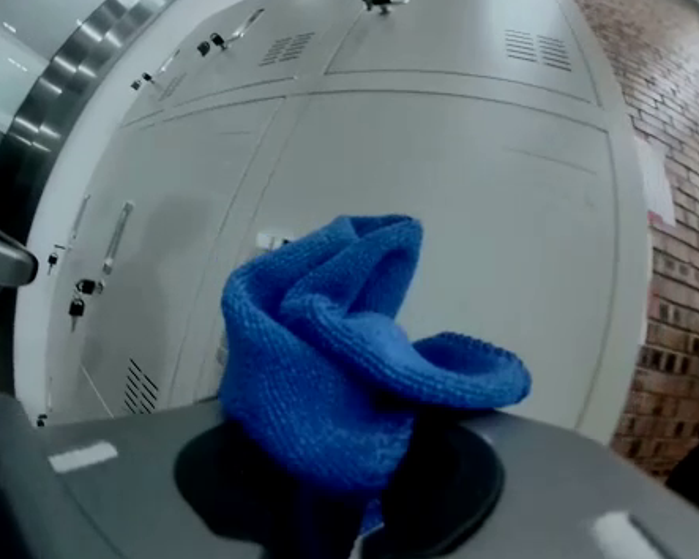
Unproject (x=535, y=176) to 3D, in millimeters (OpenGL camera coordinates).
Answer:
(121, 65, -123)

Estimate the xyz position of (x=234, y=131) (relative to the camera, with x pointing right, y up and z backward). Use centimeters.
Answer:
(-12.3, 15.6, -21.2)

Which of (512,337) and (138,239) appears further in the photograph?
(138,239)

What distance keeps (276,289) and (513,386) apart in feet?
0.274

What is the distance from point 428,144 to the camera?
148mm

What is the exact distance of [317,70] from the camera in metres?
0.196

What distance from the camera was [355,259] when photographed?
81mm

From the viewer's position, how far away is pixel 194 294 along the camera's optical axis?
185 millimetres

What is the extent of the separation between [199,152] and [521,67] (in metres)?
0.338

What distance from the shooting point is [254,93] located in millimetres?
217

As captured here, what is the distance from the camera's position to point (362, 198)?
0.155m

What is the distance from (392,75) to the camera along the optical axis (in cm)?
16.8

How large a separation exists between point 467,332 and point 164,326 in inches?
9.81

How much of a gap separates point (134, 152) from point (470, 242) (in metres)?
0.516

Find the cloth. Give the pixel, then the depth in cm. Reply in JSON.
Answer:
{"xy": [336, 348], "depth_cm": 7.0}

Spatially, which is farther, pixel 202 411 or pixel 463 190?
pixel 463 190

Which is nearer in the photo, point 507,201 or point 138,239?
point 507,201

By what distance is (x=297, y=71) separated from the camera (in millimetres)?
205
